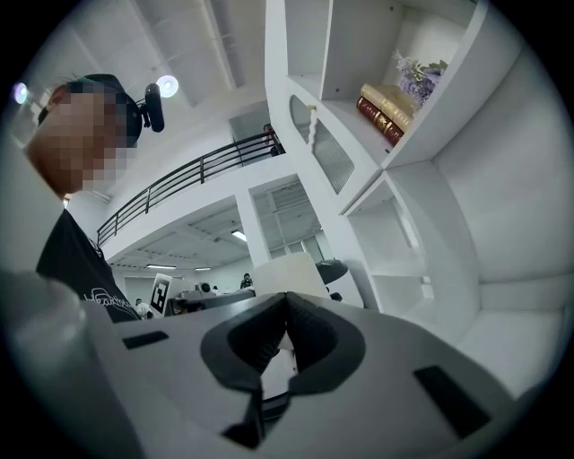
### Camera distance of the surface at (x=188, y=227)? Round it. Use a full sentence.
The distance from the camera to the surface at (x=188, y=227) is 253cm.

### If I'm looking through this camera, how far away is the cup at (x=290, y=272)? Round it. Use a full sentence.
Seen from the camera, the cup at (x=290, y=272) lies at a depth of 14cm.

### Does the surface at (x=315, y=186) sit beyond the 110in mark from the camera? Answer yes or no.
no

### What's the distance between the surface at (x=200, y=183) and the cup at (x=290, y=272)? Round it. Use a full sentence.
Measured point to point, the surface at (x=200, y=183) and the cup at (x=290, y=272) are 280cm apart.

